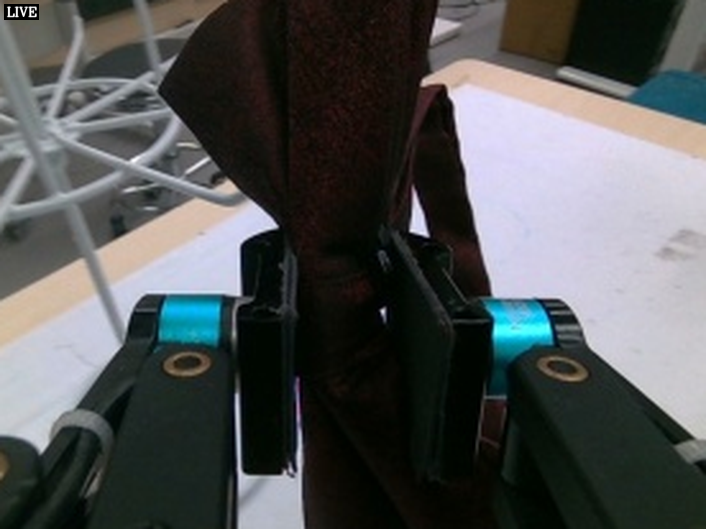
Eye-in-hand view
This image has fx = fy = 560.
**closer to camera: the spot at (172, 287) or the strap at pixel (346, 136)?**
strap at pixel (346, 136)

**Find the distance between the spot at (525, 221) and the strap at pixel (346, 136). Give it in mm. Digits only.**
434

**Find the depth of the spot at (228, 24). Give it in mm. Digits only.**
77

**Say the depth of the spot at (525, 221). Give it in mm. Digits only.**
489

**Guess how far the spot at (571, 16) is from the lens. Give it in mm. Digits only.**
2224

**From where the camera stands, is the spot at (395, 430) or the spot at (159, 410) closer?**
spot at (159, 410)

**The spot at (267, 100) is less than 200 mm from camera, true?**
Yep.

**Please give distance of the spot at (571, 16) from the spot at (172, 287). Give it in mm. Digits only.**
2274

